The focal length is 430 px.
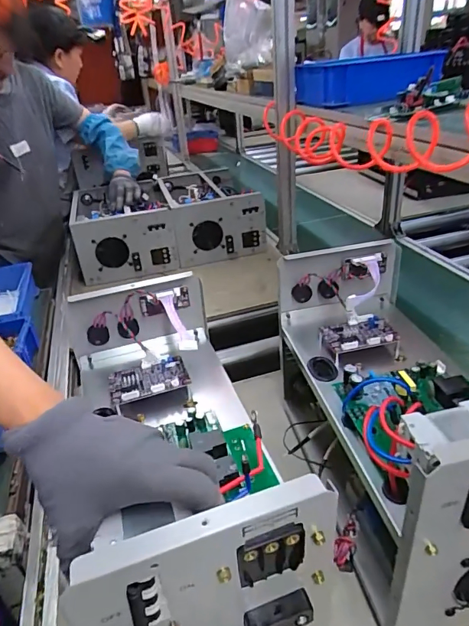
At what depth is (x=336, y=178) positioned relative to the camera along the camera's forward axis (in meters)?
1.84

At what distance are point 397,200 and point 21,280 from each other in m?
1.08

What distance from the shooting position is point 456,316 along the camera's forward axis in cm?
98.0

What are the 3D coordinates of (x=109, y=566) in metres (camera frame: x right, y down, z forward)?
(-0.072, 0.147, 0.253)

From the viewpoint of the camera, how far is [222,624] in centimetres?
32.4

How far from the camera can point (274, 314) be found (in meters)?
1.03

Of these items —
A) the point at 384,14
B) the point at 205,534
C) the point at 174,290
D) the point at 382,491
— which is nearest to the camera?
the point at 205,534

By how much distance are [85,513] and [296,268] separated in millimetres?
415

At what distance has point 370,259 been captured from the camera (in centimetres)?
60.2

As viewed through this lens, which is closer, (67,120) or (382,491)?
(382,491)

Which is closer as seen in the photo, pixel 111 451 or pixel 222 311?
pixel 111 451

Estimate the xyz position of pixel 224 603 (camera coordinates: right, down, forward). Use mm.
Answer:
(-7, 206, 311)

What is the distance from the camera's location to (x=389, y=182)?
1.26 m

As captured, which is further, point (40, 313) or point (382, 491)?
point (40, 313)

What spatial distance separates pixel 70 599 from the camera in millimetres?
250

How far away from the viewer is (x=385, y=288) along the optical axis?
2.159 feet

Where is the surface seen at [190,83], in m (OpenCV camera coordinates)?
(-0.206, -1.084, 2.022)

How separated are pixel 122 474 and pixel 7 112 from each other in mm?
1200

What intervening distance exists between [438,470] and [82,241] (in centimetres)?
103.3

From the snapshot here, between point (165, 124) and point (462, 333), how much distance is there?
1221 millimetres

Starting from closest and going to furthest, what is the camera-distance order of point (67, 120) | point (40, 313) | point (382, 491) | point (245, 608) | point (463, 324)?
point (245, 608)
point (382, 491)
point (463, 324)
point (40, 313)
point (67, 120)

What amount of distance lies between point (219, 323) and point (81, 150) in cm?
88.8

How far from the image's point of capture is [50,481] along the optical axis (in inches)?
11.22
